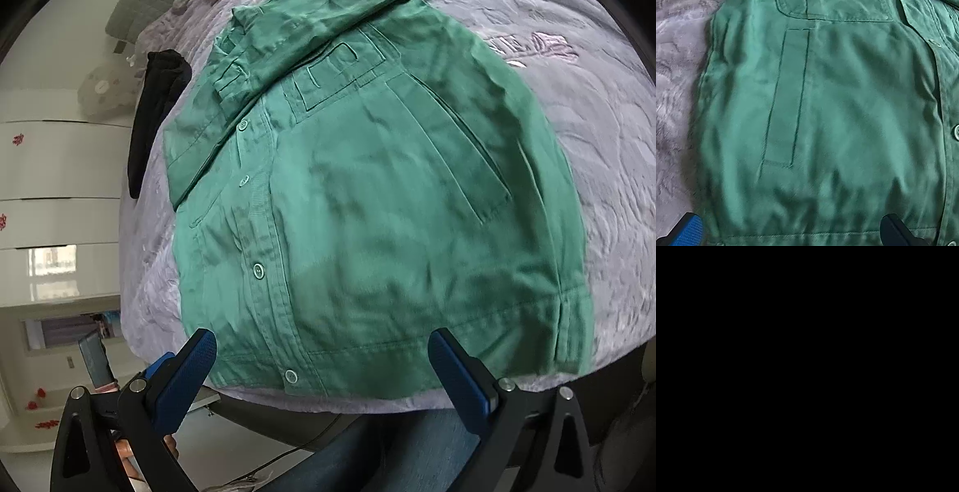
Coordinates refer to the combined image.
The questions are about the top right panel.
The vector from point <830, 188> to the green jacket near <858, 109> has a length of 7 centimeters.
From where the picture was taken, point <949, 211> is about 15 centimeters away.
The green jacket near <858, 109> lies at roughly 18 centimeters from the camera.
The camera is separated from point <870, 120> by 18 centimeters.
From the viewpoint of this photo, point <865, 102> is 18 centimeters away.
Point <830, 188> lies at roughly 16 centimeters from the camera.
